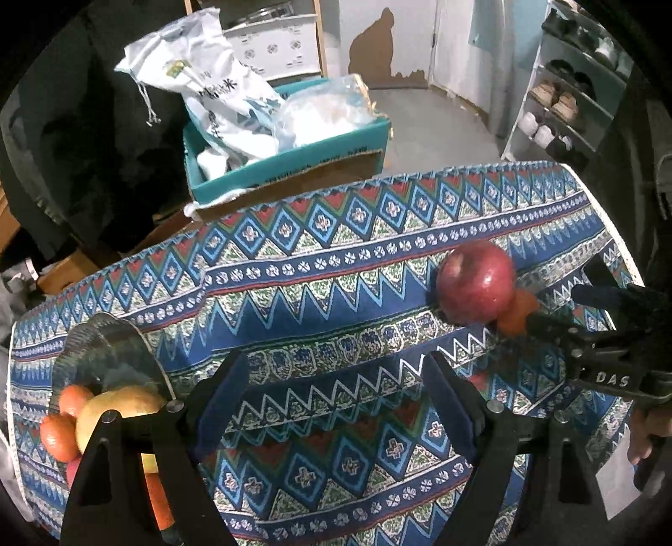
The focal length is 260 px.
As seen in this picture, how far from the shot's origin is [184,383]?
0.613 feet

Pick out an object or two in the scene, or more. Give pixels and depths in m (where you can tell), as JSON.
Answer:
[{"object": "dark coat", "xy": [84, 126]}, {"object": "shoe rack", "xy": [567, 92]}, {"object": "teal box", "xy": [294, 155], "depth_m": 0.350}, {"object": "glass bowl", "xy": [103, 357]}, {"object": "yellow apple", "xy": [120, 410]}]

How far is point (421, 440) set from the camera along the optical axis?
0.161 m

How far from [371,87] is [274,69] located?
1124 mm

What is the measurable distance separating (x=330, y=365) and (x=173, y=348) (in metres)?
0.149

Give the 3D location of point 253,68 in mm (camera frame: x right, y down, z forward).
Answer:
(-184, -492, 415)

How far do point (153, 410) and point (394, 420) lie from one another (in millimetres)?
166

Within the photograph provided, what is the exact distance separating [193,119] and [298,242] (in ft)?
1.003

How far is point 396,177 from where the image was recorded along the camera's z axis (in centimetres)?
26.2

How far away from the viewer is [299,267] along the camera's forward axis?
0.730ft

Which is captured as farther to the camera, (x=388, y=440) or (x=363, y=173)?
(x=363, y=173)

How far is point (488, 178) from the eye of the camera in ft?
0.877

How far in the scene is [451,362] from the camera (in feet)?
0.635

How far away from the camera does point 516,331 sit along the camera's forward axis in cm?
18.2

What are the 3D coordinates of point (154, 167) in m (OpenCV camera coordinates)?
(-0.369, -0.238, 0.393)

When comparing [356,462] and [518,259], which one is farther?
[518,259]

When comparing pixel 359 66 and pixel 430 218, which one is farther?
pixel 359 66

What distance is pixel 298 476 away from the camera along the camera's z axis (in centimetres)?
13.7
